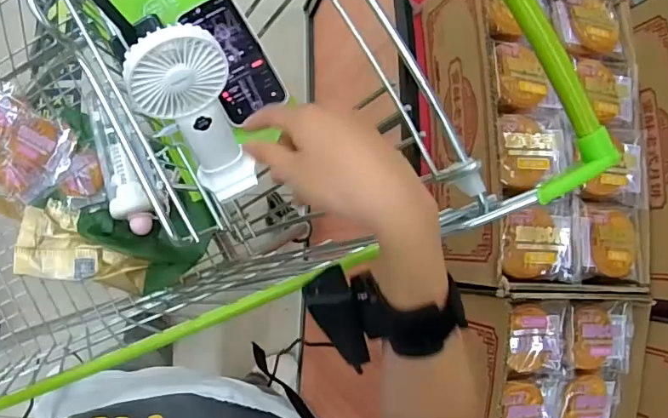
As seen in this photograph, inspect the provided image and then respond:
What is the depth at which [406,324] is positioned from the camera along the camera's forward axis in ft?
1.019

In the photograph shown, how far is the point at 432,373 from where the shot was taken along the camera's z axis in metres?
0.314

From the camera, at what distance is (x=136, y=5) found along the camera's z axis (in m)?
0.555

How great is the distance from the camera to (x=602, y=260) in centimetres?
57.4

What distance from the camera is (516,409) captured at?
55.7cm

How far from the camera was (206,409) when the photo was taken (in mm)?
331

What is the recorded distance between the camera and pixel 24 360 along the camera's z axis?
27.47 inches

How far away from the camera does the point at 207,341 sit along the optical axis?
47.25 inches

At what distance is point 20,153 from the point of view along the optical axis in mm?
704

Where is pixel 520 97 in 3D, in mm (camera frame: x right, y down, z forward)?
(226, -133, 584)
